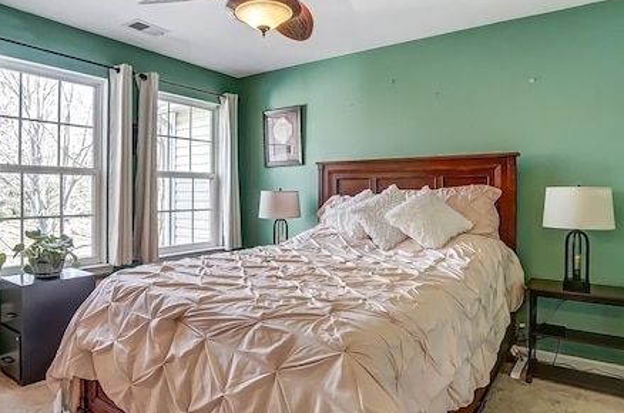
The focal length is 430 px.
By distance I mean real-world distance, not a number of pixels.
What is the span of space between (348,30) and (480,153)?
4.84ft

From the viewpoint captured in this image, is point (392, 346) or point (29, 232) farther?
point (29, 232)

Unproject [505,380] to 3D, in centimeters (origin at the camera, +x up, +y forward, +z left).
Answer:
(-115, 285, -127)

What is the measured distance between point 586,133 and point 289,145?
266 cm

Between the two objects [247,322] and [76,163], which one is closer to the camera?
[247,322]

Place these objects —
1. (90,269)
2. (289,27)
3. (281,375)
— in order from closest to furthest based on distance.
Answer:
(281,375) < (289,27) < (90,269)

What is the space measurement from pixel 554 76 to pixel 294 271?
241 cm

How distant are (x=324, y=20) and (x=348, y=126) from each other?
111 centimetres

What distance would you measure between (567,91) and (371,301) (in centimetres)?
243

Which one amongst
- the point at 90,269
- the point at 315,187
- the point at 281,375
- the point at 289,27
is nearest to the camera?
the point at 281,375

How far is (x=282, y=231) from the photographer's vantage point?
181 inches

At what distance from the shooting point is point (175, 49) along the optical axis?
398cm

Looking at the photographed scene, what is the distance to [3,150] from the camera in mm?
3115

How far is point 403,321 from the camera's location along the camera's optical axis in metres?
1.57

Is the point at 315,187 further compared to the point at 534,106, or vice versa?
the point at 315,187

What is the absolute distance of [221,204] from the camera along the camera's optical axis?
4.71 metres

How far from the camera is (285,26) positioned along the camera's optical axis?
2400 mm

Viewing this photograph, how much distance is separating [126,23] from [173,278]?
7.63 feet

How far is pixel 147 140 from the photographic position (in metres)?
3.81

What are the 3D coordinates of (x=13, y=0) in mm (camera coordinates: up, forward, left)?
(1448, 2960, 2099)

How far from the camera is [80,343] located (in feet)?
6.77

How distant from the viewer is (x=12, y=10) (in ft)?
10.1

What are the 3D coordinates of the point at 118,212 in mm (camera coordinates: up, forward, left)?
(-53, 3588, 1632)
